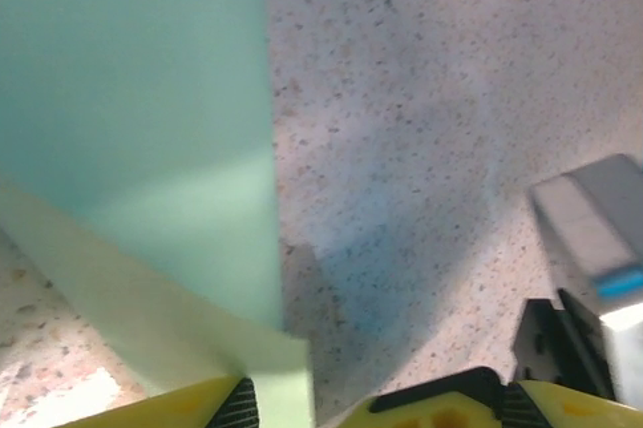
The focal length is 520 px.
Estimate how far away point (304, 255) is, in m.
0.156
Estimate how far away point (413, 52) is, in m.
0.185
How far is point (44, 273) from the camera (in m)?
0.100
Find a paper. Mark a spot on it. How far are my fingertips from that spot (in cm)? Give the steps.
Where the fingertips would meet: pixel (380, 403), depth: about 9.3 cm
Paper: pixel (112, 120), depth: about 10.6 cm
Ahead = object depth - fingertip depth = 10.6 - 9.3 = 1.3 cm
Right of the fingertips: about -5.5 cm
Down from the fingertips: about -5.3 cm
Straight-line distance = sqrt(ahead^2 + right^2 + down^2) = sqrt(1.3^2 + (-5.5)^2 + (-5.3)^2) = 7.7 cm
